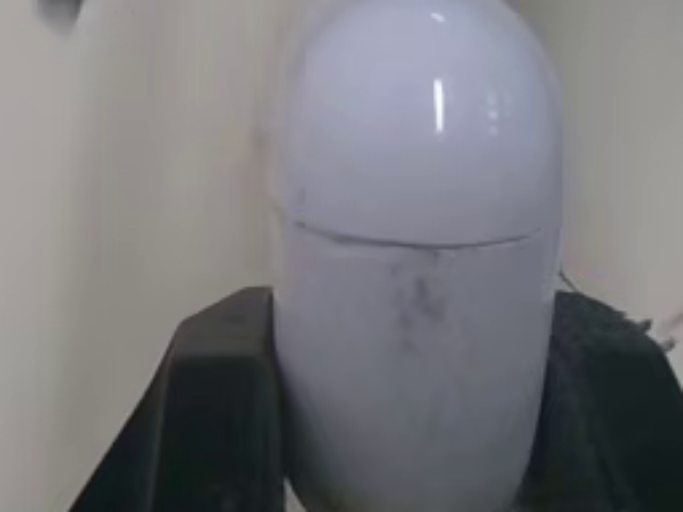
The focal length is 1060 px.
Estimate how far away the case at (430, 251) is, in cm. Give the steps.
Real size ≈ 2.0 cm
Endpoints: (274, 251), (558, 251)
Apparent size = 558 − 274 = 284 px
Depth = focal length × real size ÷ apparent size = 1060 × 2.0 ÷ 284 = 7.5 cm
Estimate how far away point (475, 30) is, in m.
0.073
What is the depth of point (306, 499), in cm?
7.9
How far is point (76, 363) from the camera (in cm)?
21.1
